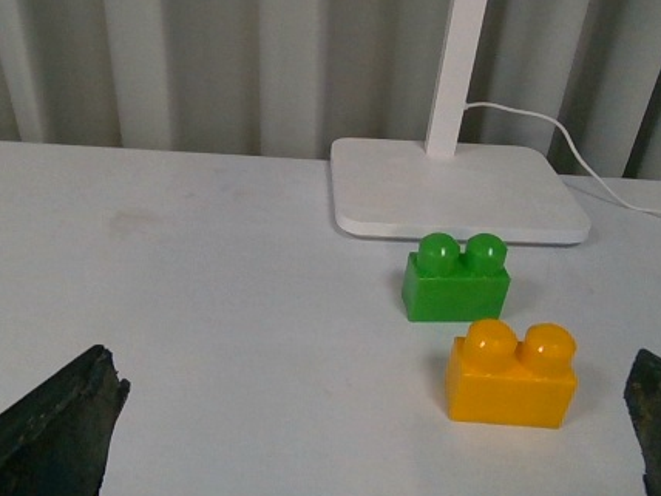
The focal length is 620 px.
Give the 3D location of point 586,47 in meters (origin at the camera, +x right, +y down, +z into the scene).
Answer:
(0.254, -0.200, 0.622)

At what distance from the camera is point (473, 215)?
51.9cm

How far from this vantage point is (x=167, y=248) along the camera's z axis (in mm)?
486

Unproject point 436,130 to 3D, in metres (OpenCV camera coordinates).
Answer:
(0.101, -0.113, 0.597)

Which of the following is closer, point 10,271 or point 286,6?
point 10,271

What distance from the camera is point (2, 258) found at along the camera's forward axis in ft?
1.505

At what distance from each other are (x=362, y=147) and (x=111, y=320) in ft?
1.038

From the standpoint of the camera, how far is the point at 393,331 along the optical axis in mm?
416

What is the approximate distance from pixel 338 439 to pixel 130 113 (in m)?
0.456

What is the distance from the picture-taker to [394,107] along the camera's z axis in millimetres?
673

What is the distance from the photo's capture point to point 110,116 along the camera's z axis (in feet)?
2.226

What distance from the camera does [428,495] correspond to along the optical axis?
309 mm

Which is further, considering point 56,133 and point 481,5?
point 56,133

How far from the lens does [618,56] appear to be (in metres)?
0.622

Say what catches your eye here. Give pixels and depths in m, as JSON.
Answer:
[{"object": "yellow block", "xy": [510, 373], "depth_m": 0.333}]

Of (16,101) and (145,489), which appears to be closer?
(145,489)

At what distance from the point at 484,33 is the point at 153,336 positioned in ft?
1.456

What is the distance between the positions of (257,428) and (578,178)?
46.0 centimetres
